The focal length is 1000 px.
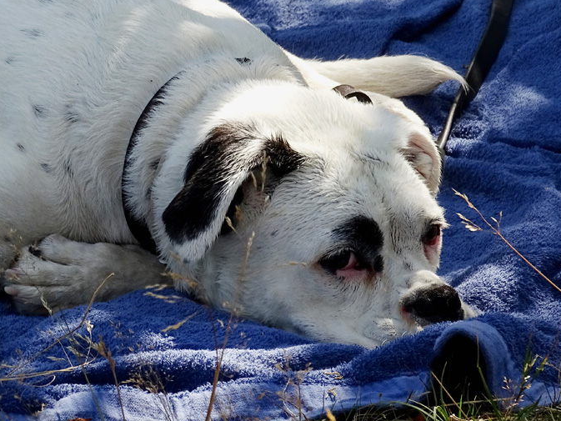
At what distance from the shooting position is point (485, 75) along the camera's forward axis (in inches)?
204

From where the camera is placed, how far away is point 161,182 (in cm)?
324

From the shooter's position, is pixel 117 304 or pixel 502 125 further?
pixel 502 125

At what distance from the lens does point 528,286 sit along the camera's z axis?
12.3 ft

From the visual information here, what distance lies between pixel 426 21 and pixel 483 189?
137 centimetres

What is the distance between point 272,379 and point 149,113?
1003 mm

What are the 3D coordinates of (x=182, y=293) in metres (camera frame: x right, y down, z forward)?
(-0.34, 0.29, 3.49)

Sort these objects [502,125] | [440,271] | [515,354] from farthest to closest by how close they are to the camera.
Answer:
[502,125] → [440,271] → [515,354]

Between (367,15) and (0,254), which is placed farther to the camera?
(367,15)

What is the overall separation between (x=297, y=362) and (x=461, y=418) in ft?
1.64

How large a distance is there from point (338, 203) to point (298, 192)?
0.13 meters

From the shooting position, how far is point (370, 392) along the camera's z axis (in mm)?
2925

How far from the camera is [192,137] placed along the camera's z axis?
126 inches

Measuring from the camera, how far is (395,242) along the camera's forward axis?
3189 millimetres

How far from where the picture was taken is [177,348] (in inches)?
124

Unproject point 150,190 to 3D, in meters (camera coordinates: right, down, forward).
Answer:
(-0.44, -0.07, 3.33)

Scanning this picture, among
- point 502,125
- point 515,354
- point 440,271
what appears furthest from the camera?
point 502,125

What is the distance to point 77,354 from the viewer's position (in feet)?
9.36

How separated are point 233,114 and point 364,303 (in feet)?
2.40

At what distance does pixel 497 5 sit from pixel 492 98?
2.22 feet

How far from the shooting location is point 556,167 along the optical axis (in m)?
4.56

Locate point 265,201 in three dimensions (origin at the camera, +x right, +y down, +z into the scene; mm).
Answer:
(-49, -29, 3196)
